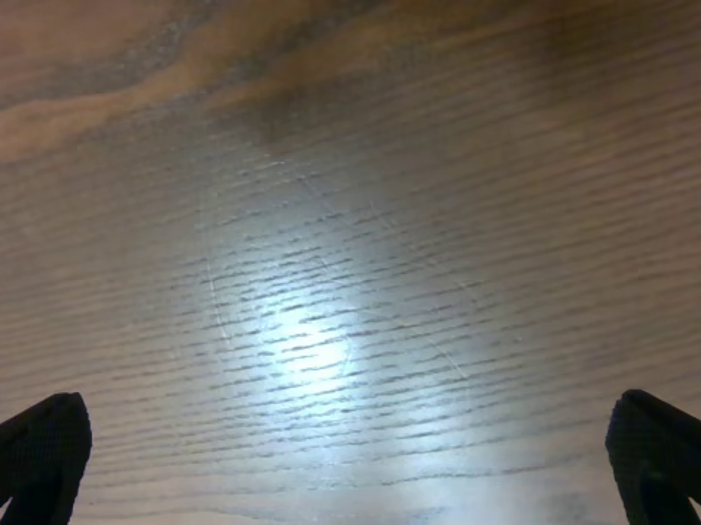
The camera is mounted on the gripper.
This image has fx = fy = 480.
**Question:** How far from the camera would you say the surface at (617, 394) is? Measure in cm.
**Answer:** 17.6cm.

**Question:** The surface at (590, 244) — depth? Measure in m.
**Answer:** 0.156m.

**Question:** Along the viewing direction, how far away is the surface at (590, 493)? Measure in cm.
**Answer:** 19.4cm.

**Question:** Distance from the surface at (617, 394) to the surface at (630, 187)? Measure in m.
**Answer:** 0.079m.

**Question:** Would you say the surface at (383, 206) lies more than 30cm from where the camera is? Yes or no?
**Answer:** No.

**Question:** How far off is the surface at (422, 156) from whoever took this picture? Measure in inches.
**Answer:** 6.0in.

